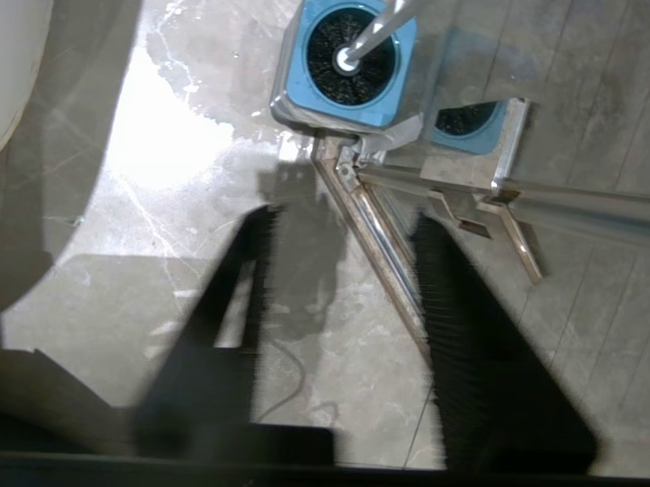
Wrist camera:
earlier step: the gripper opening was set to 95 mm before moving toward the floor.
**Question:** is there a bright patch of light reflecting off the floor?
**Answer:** yes, there's a bright glare on the floor at the left.

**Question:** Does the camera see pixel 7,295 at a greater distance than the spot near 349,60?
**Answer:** yes

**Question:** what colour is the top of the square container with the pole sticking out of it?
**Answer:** it's light blue.

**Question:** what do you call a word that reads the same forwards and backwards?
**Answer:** a palindrome

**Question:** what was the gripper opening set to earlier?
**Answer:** it was set to 95 mm.

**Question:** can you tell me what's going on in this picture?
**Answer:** a gripper with two dark jaws points down at a shiny grey marble-look floor, with a blue-topped container holding a pole next to a metal track and a glass panel that reflects it.

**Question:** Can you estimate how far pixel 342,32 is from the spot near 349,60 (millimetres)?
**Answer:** 24 mm

